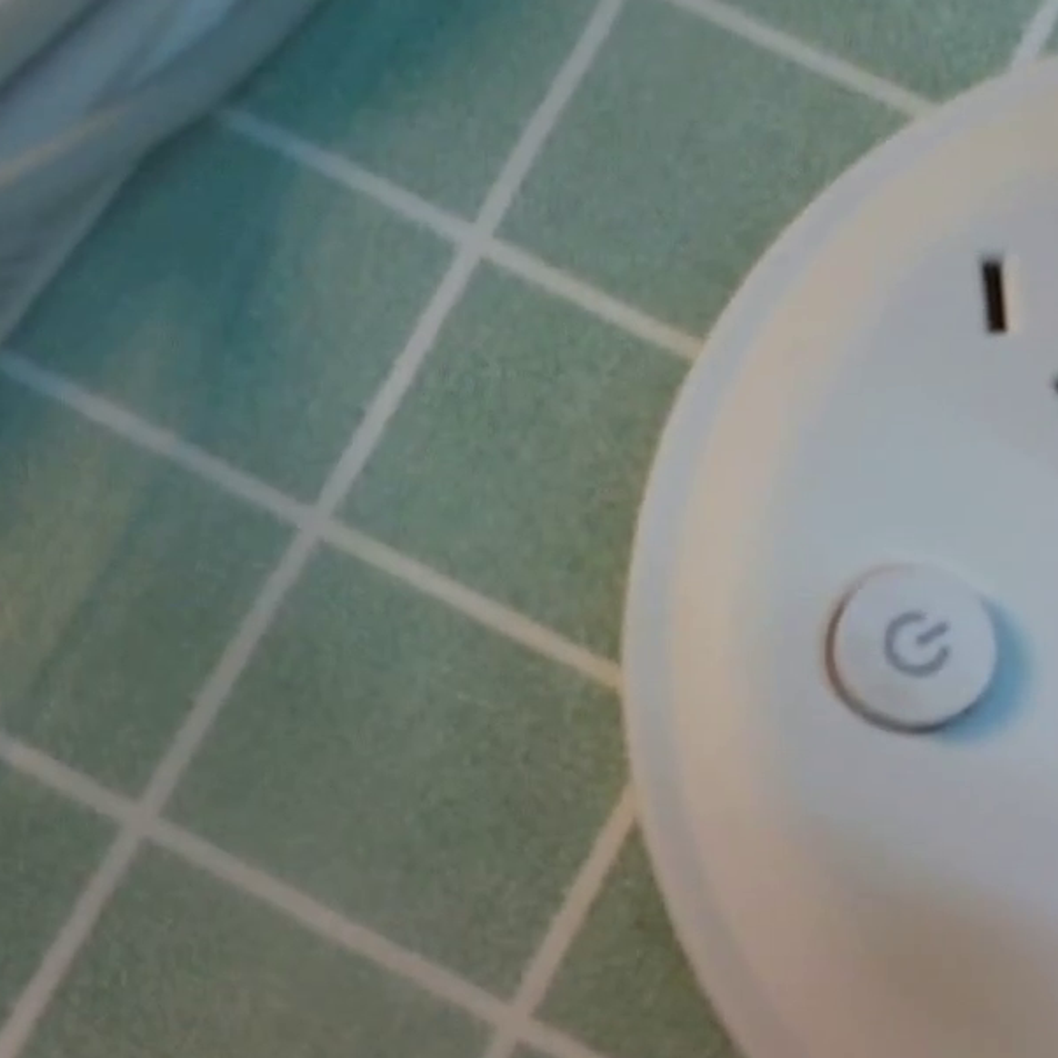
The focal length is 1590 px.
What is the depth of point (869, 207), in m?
0.16
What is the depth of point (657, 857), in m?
0.15
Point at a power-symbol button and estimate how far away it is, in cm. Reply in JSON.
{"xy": [913, 646], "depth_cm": 14.2}
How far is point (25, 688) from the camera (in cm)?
17.8
